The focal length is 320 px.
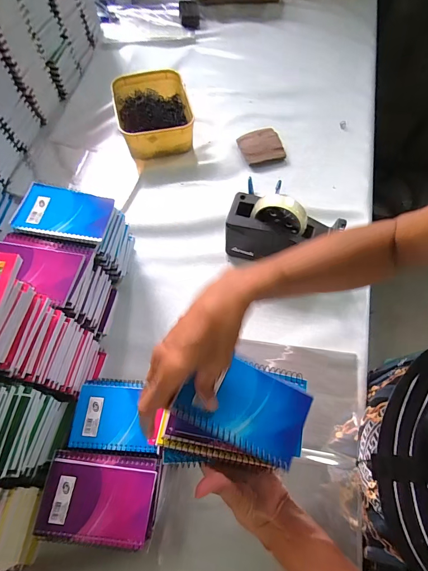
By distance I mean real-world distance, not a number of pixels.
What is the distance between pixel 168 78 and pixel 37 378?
0.754m

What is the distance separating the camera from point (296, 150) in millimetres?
776

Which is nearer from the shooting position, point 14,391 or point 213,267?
point 14,391

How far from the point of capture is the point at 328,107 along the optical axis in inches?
34.41

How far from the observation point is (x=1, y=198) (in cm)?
69.8

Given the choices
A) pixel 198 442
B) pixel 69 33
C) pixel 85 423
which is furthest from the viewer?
pixel 69 33

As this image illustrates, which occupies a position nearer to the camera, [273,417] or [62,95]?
[273,417]

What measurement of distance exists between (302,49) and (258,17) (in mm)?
236

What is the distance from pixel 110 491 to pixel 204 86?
3.120 ft

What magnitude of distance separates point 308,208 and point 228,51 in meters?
0.636

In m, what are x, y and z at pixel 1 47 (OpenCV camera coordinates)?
(-0.410, -0.455, 0.691)

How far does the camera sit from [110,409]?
43.4 cm

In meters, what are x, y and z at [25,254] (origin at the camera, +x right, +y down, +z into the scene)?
(-0.260, -0.039, 0.465)

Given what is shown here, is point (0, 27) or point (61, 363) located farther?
point (0, 27)

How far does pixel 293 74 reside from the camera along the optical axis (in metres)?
0.913

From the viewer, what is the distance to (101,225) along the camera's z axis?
51.1 centimetres

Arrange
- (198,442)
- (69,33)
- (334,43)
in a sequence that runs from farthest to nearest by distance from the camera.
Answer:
(334,43), (69,33), (198,442)

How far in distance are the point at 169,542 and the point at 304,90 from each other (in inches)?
40.52

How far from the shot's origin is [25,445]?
1.142 feet

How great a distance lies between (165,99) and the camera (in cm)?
84.7

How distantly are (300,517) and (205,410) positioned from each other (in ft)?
0.499

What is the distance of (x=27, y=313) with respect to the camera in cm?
35.5

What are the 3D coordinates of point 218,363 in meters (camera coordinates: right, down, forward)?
(0.004, 0.067, 0.267)
